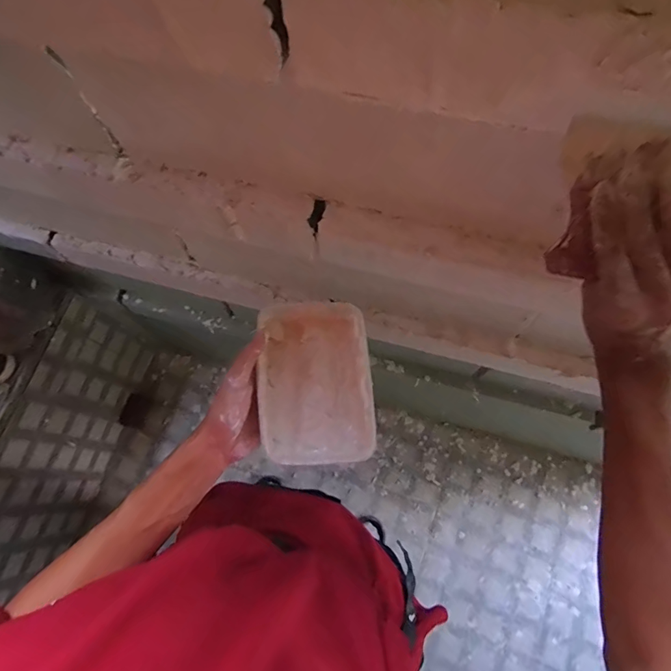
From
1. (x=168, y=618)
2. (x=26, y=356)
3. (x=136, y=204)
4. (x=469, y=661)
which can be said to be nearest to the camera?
(x=168, y=618)

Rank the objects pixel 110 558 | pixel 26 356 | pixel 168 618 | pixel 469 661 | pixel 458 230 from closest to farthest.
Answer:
pixel 168 618 → pixel 110 558 → pixel 458 230 → pixel 26 356 → pixel 469 661

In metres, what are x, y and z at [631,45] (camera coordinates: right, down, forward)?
(0.176, -0.173, 0.256)

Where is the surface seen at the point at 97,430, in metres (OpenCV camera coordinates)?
(-0.755, 0.300, 1.360)

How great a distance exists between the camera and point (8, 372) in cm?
103.1

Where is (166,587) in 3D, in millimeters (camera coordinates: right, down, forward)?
(-113, 169, 288)

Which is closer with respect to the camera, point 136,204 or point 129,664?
point 129,664

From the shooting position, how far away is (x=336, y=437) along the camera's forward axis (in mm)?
451

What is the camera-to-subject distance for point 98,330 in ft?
4.195

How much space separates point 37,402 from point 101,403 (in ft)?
0.833

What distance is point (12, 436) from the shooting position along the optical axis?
3.417 feet

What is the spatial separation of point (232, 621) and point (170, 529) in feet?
0.508

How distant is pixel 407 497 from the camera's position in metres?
1.449

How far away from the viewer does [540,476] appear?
1.446 meters

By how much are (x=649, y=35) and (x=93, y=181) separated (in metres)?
0.627

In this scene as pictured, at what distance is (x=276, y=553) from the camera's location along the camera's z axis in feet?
1.333

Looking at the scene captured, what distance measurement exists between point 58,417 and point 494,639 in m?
1.432

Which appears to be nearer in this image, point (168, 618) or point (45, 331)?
point (168, 618)

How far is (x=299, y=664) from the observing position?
0.280 m

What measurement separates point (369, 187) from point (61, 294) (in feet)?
3.029

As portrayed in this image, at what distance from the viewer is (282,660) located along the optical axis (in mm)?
274

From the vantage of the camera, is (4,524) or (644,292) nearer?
(644,292)

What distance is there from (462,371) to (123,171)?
2.596 feet
